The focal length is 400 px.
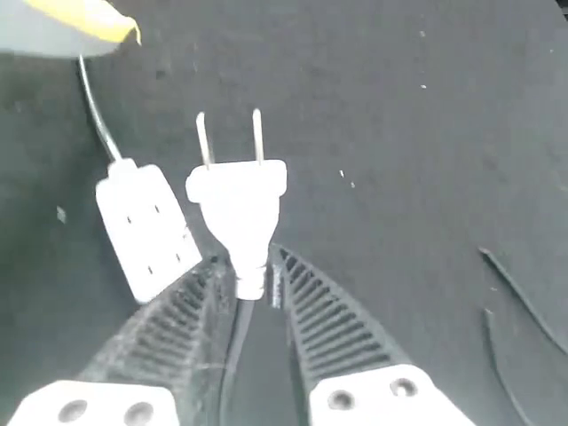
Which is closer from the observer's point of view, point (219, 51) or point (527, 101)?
point (219, 51)

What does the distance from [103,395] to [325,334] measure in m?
0.04

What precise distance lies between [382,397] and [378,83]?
0.664 feet

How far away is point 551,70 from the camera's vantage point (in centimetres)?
29.9

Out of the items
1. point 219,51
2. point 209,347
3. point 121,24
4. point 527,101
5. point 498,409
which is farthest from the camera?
point 527,101

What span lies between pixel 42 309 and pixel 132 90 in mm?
102

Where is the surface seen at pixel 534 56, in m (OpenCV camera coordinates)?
(0.187, -0.111, 0.294)

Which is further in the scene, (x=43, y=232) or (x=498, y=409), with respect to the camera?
(x=498, y=409)

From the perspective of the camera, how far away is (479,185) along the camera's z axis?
0.26 metres

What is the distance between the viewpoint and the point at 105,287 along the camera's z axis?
0.558 feet

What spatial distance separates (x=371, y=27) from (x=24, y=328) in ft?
0.78

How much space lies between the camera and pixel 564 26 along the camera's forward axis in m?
0.32

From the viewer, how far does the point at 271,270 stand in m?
0.12

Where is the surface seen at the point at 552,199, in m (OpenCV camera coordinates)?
(0.186, -0.006, 0.276)

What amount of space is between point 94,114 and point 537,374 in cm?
28.5

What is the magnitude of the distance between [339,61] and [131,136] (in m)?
0.12

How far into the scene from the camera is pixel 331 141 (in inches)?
8.72

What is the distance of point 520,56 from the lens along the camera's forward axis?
0.29 metres

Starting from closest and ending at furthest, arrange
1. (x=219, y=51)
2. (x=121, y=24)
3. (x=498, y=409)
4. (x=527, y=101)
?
(x=121, y=24) < (x=219, y=51) < (x=498, y=409) < (x=527, y=101)

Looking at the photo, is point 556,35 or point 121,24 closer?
point 121,24

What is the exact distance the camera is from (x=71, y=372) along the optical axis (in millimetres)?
160

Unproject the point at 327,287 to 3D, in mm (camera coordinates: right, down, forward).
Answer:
(12, 21, 104)

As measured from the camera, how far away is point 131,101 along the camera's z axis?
0.19 m
